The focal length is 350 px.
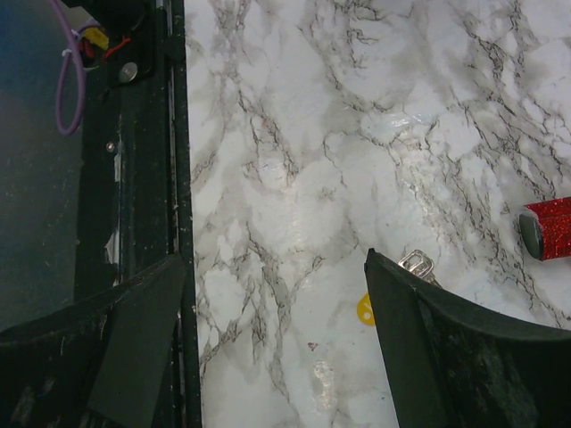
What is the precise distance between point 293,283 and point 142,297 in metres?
0.21

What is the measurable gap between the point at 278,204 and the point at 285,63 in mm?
157

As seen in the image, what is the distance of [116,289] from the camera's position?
0.350 ft

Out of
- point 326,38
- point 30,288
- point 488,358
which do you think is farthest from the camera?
point 30,288

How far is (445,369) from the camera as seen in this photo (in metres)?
0.08

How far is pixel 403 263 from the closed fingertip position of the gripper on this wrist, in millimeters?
164

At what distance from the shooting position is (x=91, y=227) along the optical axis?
0.40 meters

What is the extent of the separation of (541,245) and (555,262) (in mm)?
37

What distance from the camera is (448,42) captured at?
0.32 meters

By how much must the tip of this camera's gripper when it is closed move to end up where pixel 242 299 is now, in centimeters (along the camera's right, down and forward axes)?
(-3.5, 5.6, 16.8)

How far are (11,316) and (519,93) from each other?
1.874 ft

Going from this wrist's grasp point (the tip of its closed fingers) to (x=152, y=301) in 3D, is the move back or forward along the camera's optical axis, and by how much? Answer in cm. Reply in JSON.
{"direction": "back", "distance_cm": 3.5}

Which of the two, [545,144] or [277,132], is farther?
[277,132]

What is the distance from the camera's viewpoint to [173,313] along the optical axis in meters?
0.14

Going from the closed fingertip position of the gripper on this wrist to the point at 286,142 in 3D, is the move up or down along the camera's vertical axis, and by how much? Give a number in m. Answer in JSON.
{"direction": "up", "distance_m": 0.092}

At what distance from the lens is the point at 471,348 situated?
65 mm

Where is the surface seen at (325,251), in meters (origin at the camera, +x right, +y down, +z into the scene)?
(0.032, 0.030, 0.304)

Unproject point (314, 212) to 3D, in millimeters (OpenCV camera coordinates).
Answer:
(24, -3, 316)

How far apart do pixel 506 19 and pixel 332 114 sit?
17.0 centimetres

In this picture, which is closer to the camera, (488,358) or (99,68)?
(488,358)

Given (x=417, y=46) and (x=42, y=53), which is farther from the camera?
(x=42, y=53)

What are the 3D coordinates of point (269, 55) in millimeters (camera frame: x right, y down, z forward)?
(-20, -175, 381)

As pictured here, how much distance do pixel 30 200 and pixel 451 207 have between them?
494mm

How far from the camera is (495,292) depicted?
0.830 feet

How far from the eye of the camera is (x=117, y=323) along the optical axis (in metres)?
0.09

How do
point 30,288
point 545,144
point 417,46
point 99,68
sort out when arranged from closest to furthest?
point 545,144 → point 417,46 → point 30,288 → point 99,68

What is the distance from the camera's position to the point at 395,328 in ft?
0.36
